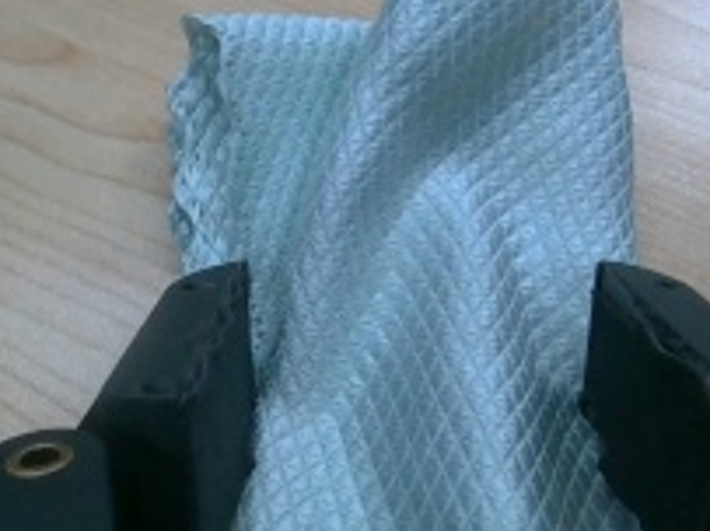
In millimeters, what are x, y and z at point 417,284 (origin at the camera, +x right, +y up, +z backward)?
(8, -3, -98)

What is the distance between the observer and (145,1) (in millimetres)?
149

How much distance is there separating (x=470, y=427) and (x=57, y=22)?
0.112 m

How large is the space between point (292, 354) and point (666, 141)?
0.085 metres

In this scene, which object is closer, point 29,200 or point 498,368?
point 498,368

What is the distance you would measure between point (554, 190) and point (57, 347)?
0.076 meters

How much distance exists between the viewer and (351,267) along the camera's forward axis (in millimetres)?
100

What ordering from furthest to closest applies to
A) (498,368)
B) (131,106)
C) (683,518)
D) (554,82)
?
(131,106) → (554,82) → (498,368) → (683,518)

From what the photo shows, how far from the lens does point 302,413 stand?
0.091 m

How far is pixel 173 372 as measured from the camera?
0.234 ft

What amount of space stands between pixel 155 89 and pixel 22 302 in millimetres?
46

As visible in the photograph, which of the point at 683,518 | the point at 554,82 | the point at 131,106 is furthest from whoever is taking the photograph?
the point at 131,106

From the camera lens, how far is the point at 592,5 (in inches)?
4.67

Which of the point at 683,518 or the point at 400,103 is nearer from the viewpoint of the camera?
the point at 683,518

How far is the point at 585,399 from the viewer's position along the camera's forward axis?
0.297 ft

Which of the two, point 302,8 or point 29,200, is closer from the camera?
point 29,200

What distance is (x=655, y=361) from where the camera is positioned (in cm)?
7.5

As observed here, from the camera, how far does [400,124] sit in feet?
0.342

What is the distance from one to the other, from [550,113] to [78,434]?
81mm

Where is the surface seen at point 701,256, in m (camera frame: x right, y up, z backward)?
(0.058, 0.001, -0.127)

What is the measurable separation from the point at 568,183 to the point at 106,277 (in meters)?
0.072

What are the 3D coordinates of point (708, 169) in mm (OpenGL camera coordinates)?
(64, 17, -137)

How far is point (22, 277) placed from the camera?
11.8 cm
